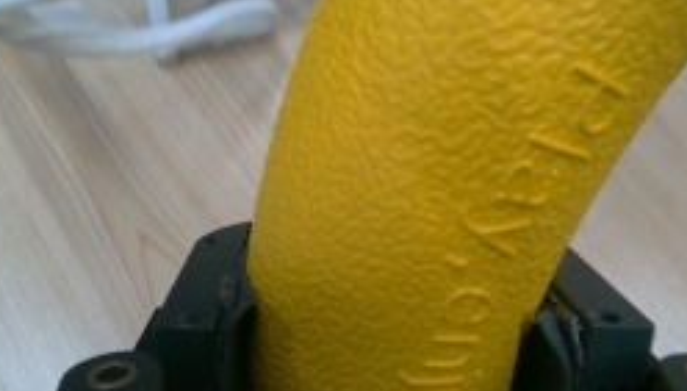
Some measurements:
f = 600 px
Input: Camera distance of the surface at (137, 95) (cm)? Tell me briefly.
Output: The depth is 30.1cm.
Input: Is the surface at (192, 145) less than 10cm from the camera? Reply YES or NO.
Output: NO
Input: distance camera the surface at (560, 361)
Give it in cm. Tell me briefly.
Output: Depth: 7.2cm.
